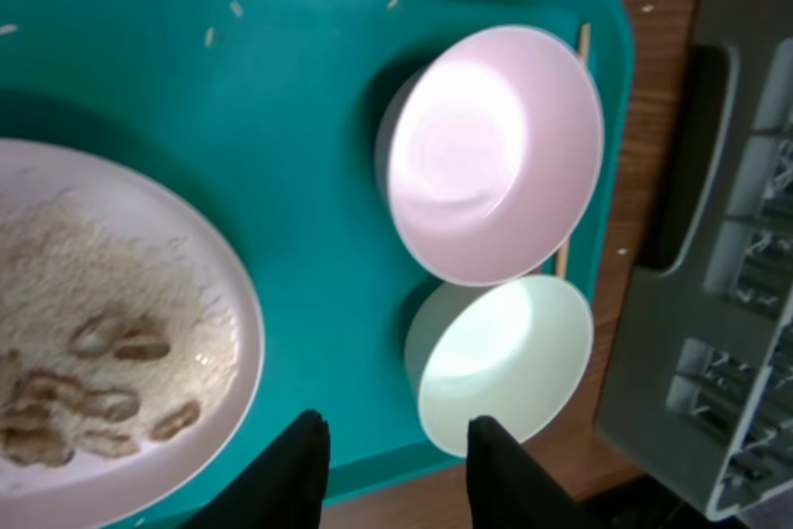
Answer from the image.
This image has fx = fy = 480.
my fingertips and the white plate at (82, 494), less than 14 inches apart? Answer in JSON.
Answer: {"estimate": true}
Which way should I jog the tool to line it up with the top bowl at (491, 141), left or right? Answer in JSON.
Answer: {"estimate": "right"}
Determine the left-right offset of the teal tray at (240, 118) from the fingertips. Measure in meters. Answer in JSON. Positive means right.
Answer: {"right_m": -0.071}
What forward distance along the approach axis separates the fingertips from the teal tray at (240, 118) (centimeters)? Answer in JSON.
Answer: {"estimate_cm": 15.0}
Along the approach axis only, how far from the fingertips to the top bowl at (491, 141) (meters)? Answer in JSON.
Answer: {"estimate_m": 0.198}
